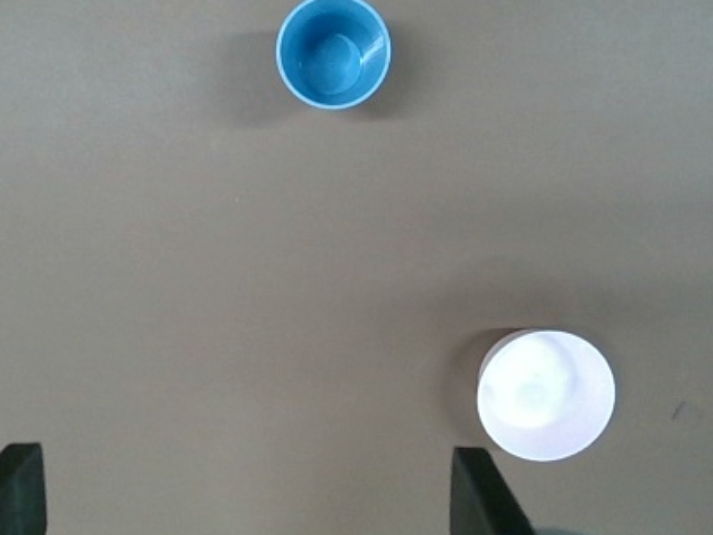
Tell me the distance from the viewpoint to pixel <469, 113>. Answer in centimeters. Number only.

61

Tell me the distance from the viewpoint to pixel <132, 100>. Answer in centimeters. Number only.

59

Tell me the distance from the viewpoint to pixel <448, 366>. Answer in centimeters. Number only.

65

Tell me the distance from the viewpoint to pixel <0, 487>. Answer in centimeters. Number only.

13

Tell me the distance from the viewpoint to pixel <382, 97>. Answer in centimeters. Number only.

60

